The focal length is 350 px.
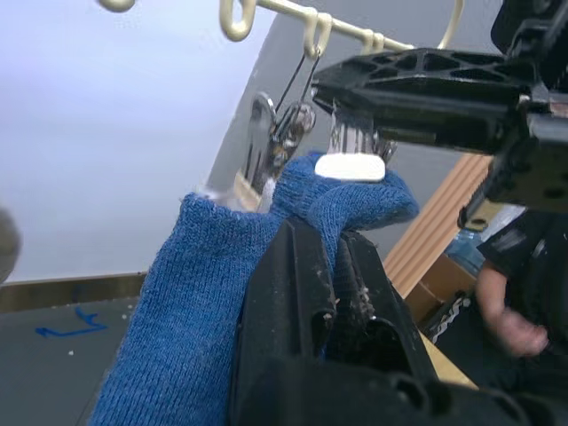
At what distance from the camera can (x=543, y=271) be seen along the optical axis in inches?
34.38

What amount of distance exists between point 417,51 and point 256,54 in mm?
905

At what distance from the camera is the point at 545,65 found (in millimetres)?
101

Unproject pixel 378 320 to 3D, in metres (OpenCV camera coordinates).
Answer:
(0.018, 0.020, 0.065)

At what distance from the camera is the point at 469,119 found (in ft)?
0.342

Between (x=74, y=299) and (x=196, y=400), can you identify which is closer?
(x=196, y=400)

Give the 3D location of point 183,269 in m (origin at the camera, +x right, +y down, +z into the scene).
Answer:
(-0.025, 0.015, 0.090)

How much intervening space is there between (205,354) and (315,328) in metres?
0.029

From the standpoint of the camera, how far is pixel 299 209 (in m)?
0.099

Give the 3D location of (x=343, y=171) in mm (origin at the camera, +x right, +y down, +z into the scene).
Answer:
(19, -12, 106)

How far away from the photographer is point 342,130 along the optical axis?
0.366 ft

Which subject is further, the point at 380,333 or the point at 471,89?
the point at 471,89

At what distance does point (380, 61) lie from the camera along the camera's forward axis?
0.369ft

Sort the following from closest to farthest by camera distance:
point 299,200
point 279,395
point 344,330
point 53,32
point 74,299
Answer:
1. point 279,395
2. point 344,330
3. point 299,200
4. point 53,32
5. point 74,299

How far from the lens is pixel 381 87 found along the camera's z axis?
10.7 centimetres

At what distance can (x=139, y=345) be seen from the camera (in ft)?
0.265

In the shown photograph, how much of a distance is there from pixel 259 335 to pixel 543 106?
3.79 inches

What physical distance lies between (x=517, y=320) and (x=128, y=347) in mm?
1074

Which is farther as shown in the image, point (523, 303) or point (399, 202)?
point (523, 303)

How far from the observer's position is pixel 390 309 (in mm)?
67

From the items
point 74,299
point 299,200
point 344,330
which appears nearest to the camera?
point 344,330

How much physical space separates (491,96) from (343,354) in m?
0.086
